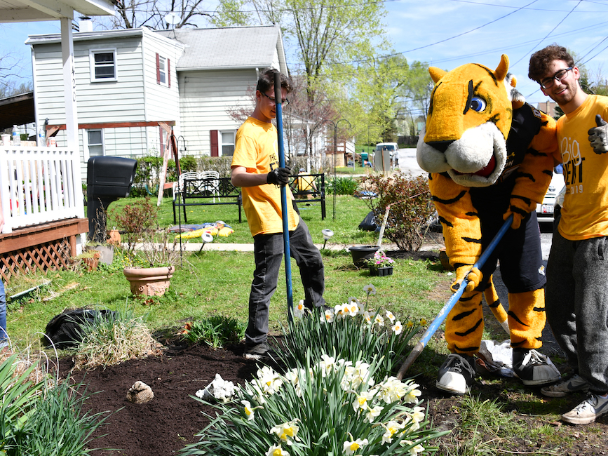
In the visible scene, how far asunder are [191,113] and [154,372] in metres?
19.8

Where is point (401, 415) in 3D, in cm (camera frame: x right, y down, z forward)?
(44, 84, 239)

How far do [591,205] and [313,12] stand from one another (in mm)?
30469

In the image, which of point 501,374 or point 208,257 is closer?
point 501,374

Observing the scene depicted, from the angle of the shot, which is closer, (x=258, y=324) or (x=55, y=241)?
(x=258, y=324)

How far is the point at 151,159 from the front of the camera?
19335mm

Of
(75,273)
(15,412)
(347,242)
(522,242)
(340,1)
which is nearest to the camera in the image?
(15,412)

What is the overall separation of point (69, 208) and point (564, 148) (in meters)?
6.81

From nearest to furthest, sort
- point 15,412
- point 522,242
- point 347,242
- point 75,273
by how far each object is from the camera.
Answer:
point 15,412 → point 522,242 → point 75,273 → point 347,242

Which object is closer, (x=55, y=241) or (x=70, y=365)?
(x=70, y=365)

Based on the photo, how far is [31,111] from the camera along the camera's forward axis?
18.2 m

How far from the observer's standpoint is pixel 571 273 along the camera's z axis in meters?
3.12

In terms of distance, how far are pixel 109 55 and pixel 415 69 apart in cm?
5618

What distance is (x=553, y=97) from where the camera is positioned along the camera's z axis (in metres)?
3.01

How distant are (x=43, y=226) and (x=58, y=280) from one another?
0.93 meters

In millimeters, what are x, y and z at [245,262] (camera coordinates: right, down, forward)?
(-892, 514, 7999)

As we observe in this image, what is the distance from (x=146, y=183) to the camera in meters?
18.5

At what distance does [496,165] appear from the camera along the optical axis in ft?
10.0

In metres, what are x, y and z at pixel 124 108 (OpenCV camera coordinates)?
(-6.73, -4.48, 19.78)

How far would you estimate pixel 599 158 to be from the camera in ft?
9.25

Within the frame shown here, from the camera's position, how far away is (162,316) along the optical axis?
5220 mm

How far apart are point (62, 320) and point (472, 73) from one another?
3.61 metres

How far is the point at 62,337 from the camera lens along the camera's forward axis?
4.28 m
